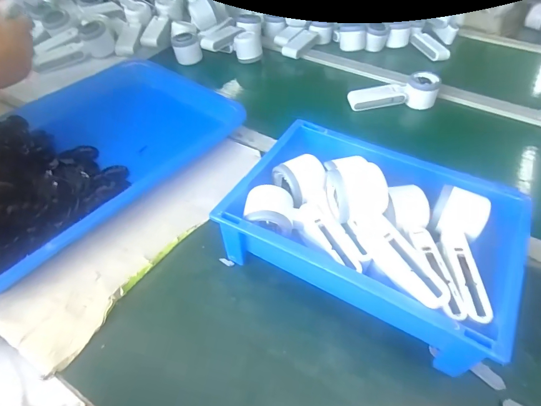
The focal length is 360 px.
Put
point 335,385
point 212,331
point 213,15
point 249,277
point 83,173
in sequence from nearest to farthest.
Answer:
point 335,385 → point 212,331 → point 249,277 → point 83,173 → point 213,15

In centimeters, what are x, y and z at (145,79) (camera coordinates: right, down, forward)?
(-24.6, -24.5, 71.4)

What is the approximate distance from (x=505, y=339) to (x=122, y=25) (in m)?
0.86

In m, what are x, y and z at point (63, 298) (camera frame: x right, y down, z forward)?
(-0.235, 0.108, 0.410)

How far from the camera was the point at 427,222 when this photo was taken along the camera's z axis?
0.41 meters

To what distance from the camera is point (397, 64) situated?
2.883 feet

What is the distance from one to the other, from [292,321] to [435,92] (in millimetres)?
543

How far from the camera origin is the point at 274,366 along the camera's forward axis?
1.237ft

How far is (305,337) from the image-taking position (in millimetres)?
397

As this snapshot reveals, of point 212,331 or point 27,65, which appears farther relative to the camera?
point 27,65

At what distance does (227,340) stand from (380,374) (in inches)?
6.45

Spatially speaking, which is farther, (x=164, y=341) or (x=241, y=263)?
(x=241, y=263)

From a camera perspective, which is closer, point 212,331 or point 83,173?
point 212,331

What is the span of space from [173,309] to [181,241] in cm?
9.5

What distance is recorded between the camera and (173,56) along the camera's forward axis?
2.670 feet

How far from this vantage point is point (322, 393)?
354mm

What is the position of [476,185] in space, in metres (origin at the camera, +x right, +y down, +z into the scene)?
(0.246, -0.021, 0.432)

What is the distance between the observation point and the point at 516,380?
35.8 centimetres

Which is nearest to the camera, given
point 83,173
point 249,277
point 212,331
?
point 212,331

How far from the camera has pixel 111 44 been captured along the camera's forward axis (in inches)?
29.29

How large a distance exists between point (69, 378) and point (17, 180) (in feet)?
1.02

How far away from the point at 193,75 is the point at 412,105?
0.48 m

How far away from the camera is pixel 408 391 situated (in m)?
0.36
